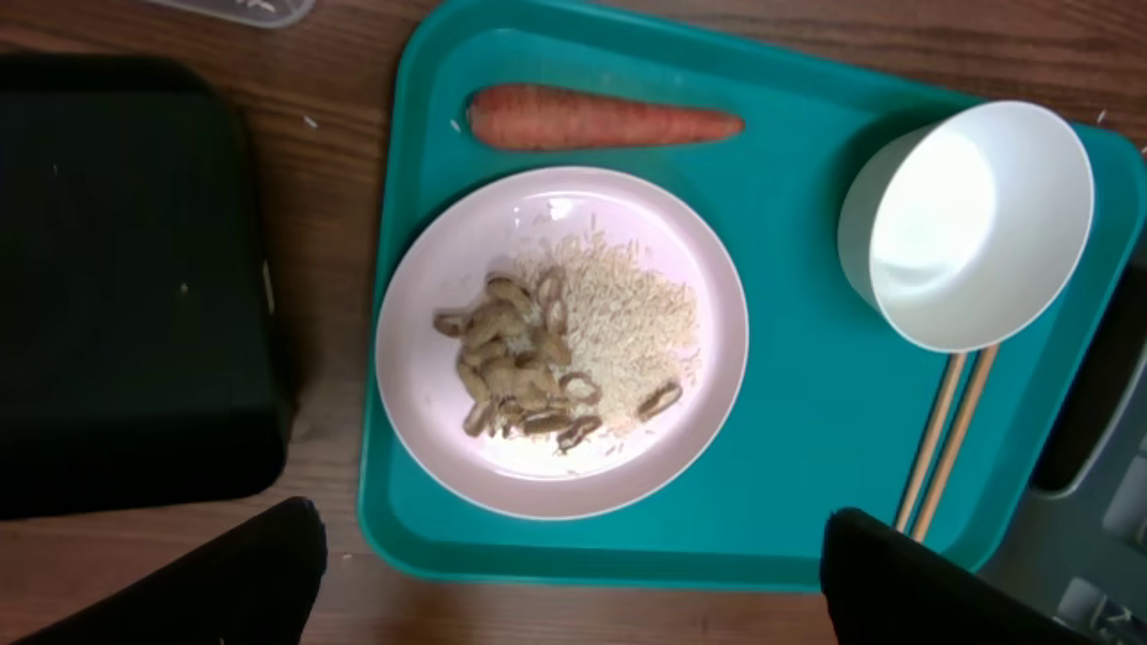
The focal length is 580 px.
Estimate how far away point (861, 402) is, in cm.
35.2
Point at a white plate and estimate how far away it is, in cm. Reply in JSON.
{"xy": [423, 400], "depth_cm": 29.7}
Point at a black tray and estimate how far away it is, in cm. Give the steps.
Location: (126, 305)
Opposite edges: (145, 60), (145, 506)
Size in the image = 506 − 60 = 446 px
Actual size ≈ 19.6 cm
Distance from the camera = focal length × actual size ÷ size in the image = 580 × 19.6 ÷ 446 = 25.5 cm
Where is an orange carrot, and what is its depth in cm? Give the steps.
Location: (604, 119)
Opposite edges: (468, 117), (737, 117)
Size in the image = 737 − 468 = 269 px
Actual size ≈ 12.5 cm
Distance from the camera = focal length × actual size ÷ size in the image = 580 × 12.5 ÷ 269 = 27.0 cm
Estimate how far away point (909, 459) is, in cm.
37.2
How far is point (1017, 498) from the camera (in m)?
0.38
